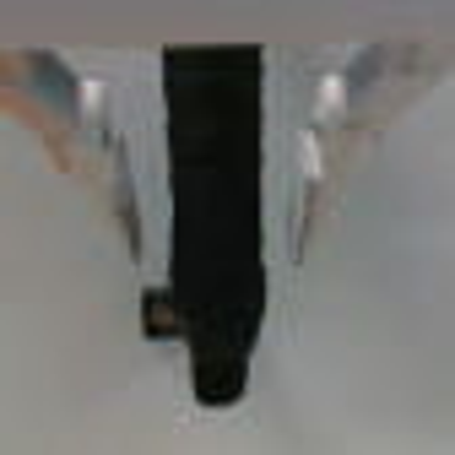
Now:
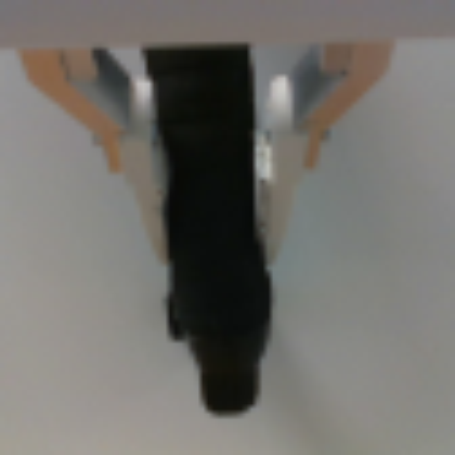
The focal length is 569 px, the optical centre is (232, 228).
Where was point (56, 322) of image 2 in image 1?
out of view
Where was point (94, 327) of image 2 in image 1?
out of view
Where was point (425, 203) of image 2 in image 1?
[21, 222]
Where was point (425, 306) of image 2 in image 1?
[27, 326]
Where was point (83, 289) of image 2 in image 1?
out of view
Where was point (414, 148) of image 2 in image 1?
[7, 167]
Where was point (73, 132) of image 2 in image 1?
out of view
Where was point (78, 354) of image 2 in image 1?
out of view
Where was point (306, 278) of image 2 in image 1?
out of view
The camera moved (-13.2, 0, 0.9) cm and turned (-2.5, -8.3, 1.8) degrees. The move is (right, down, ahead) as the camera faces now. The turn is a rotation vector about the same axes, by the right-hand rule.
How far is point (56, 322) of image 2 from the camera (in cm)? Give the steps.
In image 1: out of view, so can't triangulate
Estimated depth: about 25.1 cm
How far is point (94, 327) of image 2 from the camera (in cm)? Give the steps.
In image 1: out of view, so can't triangulate
Estimated depth: about 25.1 cm
